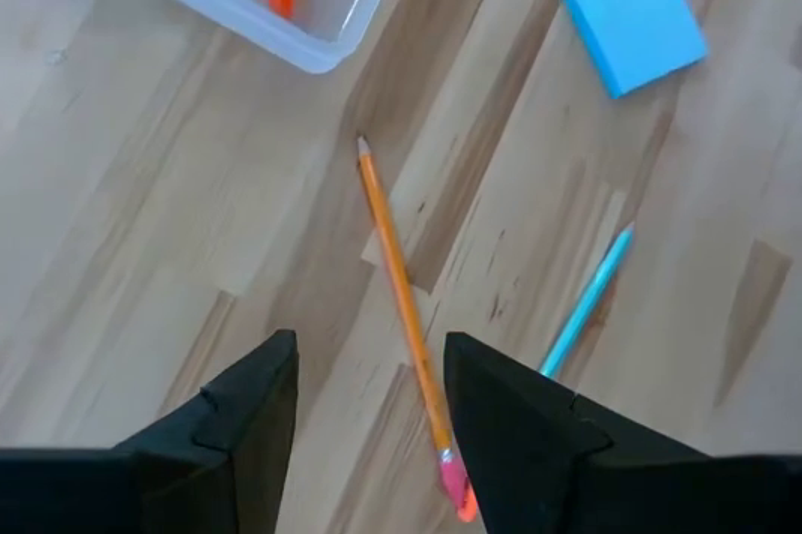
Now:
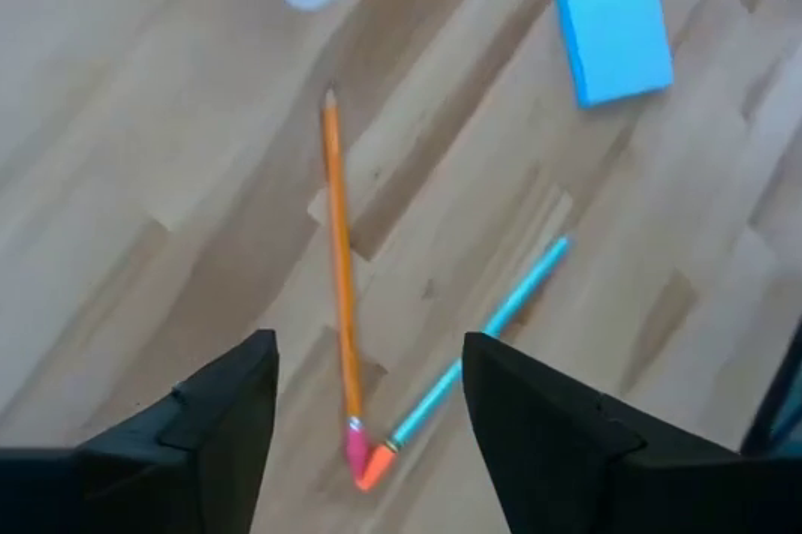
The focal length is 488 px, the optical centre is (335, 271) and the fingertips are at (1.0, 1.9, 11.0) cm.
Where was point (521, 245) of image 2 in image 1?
[581, 248]
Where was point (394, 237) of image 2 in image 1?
[450, 264]
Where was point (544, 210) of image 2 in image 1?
[597, 208]
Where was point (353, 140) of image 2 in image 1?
[393, 181]
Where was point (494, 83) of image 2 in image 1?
[520, 94]
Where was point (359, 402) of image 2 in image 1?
[446, 433]
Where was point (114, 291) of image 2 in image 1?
[199, 361]
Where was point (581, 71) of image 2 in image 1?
[606, 63]
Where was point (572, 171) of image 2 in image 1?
[619, 163]
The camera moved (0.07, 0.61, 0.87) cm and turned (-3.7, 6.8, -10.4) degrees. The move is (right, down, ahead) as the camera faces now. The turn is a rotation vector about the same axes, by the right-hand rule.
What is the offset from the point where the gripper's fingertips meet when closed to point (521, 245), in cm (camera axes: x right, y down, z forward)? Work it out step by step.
Match in image 1: (581, 248)
Lens distortion: small
Corrected for the turn = (581, 248) rotated by (3.7, -6.8, 10.4) degrees = (516, 256)
Parallax in y = 256 − 245 = 11 px
Pixels from centre = 256 − 271 = -15 px
Depth = (focal length × move down − pixels from centre × move ahead) / parallax = (488 × 0.61 − (-15) × 0.87) / 11 = (297.68 − (-13.05)) / 11 = 310.73 / 11 = 28.2 cm
Right of the camera = (x − centre x) × depth / focal length = (521 − 335) × 28.2 / 488 = 10.7 cm
Down from the camera = (y − centre y) × depth / focal length = (245 − 271) × 28.2 / 488 = -1.5 cm
From the fingertips = (right, down, depth) − fingertips = (10.7, -1.5, 28.2) − (1.0, 1.9, 11.0) = (9.7, -3.4, 17.2) cm
If I closed now, would that point be between the fingertips? no
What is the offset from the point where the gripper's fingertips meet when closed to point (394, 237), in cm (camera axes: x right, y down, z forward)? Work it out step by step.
Match in image 1: (450, 264)
Lens distortion: small, but there's too little parallax to triangulate reliably
Depth by eye ≈ 26.7 cm
Right of the camera = (x − centre x) × depth / focal length = (394 − 335) × 26.7 / 488 = 3.2 cm
Down from the camera = (y − centre y) × depth / focal length = (237 − 271) × 26.7 / 488 = -1.9 cm
From the fingertips = (right, down, depth) − fingertips = (3.2, -1.9, 26.7) − (1.0, 1.9, 11.0) = (2.2, -3.8, 15.7) cm
If I closed now, would that point be between the fingertips? no
